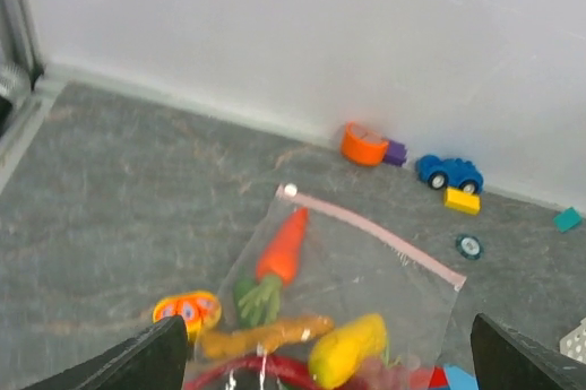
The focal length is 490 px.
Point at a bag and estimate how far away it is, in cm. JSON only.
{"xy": [336, 299], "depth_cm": 55.4}
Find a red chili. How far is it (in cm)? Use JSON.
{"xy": [286, 367], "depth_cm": 42.5}
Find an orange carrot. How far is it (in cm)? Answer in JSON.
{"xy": [279, 257], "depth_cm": 51.4}
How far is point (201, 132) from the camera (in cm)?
62.8
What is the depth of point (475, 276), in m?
0.633
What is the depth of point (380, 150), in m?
0.671
